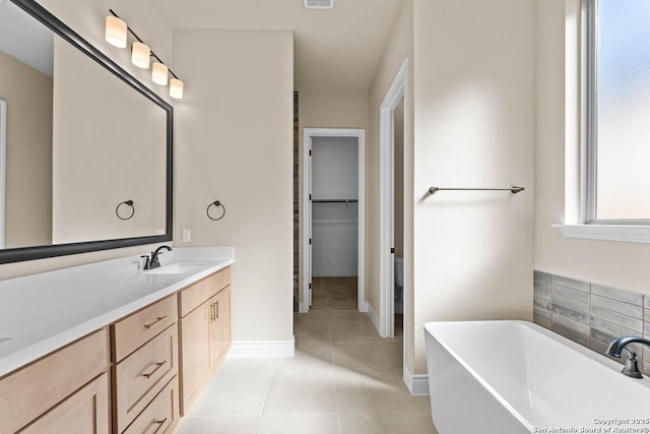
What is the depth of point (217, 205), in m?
2.65
